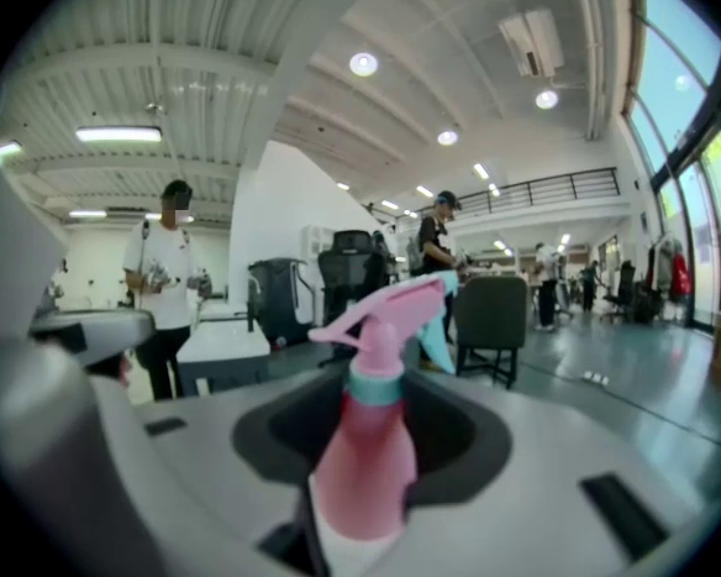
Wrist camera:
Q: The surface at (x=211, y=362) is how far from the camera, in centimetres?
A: About 65.1 centimetres.
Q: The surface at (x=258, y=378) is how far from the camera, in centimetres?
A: About 77.3 centimetres.
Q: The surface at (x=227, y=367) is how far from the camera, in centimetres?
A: About 69.2 centimetres.
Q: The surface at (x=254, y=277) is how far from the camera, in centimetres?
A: About 212.6 centimetres.
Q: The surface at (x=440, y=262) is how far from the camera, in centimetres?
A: About 147.5 centimetres.
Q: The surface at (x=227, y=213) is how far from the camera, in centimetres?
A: About 362.7 centimetres.
